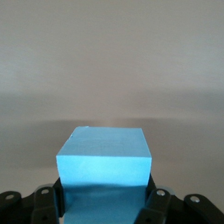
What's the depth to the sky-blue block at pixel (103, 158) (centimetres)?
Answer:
About 11.3 cm.
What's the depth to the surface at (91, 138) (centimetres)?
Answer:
About 14.2 cm.
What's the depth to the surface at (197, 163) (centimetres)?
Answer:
About 28.0 cm.
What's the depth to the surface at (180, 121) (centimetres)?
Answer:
About 27.1 cm.
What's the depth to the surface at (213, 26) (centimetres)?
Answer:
About 25.4 cm.
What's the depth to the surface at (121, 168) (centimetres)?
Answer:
About 11.5 cm.
